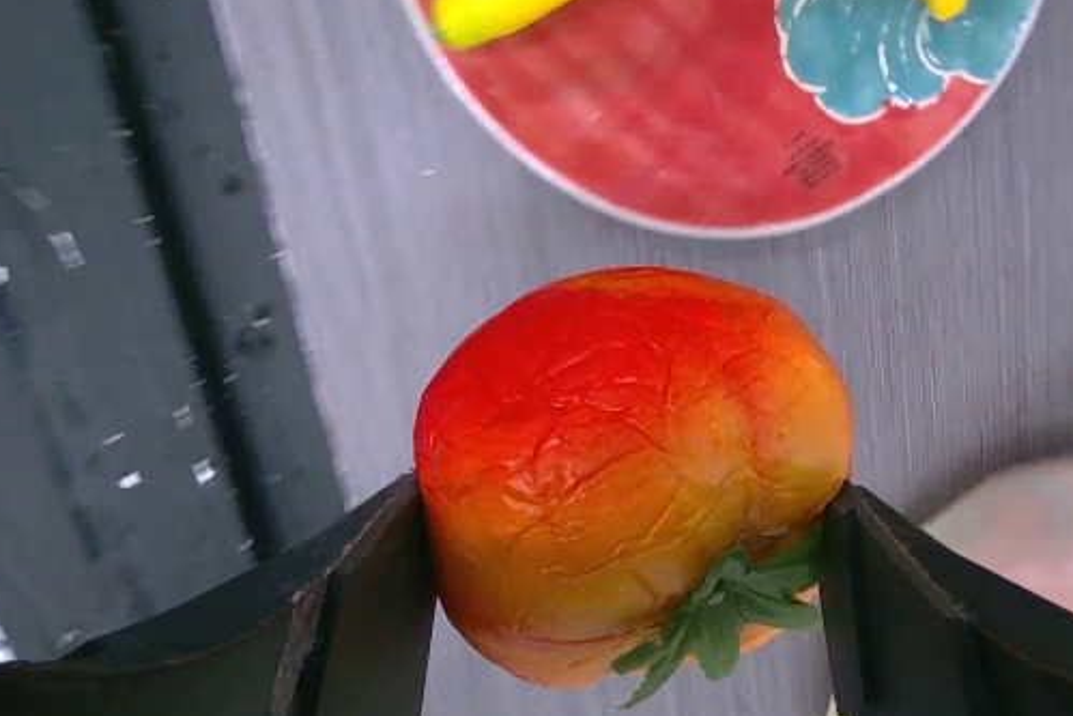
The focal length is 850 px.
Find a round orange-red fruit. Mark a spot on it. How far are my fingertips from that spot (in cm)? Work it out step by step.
Where the fingertips would meet: at (641, 503), depth ≈ 14.9 cm
Round orange-red fruit: at (633, 465), depth ≈ 11.4 cm
Forward = object depth − fingertip depth = 11.4 − 14.9 = -3.5 cm
Right of the fingertips ≈ 0.0 cm
Down from the fingertips ≈ -0.9 cm
Straight-line distance = √(forward² + right² + down²) = √((-3.5)² + 0.0² + (-0.9)²) = 3.6 cm
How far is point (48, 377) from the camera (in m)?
0.310
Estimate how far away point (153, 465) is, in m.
0.324
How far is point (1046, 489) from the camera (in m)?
0.313
